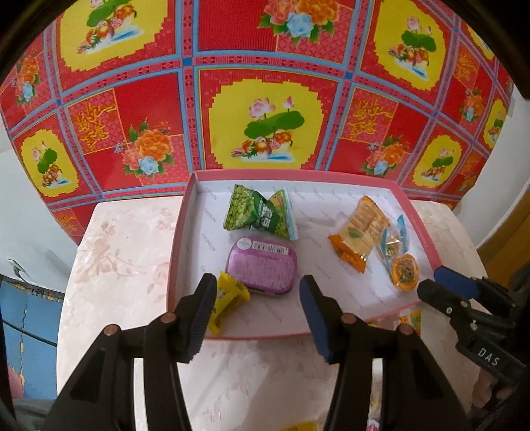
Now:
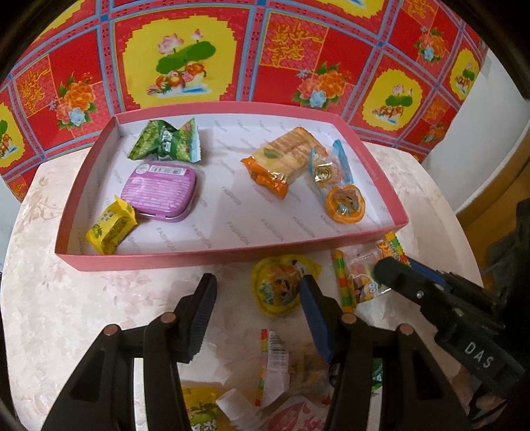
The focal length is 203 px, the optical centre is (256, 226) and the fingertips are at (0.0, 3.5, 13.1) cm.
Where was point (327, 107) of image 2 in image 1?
[387, 174]
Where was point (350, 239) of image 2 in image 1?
[409, 305]
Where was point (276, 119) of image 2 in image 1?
[346, 187]
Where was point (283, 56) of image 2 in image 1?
[359, 130]
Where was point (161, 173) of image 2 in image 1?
[265, 251]
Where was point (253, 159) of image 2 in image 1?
[340, 238]
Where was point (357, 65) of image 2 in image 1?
[415, 135]
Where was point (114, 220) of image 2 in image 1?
[230, 299]
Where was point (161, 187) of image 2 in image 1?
[269, 266]
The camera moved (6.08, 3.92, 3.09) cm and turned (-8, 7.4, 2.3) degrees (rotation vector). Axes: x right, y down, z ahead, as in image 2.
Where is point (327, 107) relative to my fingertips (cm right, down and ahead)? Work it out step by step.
In image 1: (387, 174)
Lens distortion: too large to triangulate
Depth ≈ 22.3 cm
Right of the camera ≈ 9.4 cm
Down from the camera ≈ -15.6 cm
Offset = (right, down, depth) − fingertips = (9.4, -15.6, 22.3) − (0.0, 3.5, 13.1) = (9.4, -19.1, 9.2) cm
Is that point where the fingertips would close? no
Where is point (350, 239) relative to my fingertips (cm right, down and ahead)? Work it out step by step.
In image 1: (409, 305)
Lens distortion: too large to triangulate
Depth ≈ 13.8 cm
Right of the camera ≈ 6.9 cm
Down from the camera ≈ 1.0 cm
Offset = (right, down, depth) − fingertips = (6.9, 1.0, 13.8) − (0.0, 3.5, 13.1) = (6.9, -2.5, 0.7) cm
Is that point where the fingertips would close? no
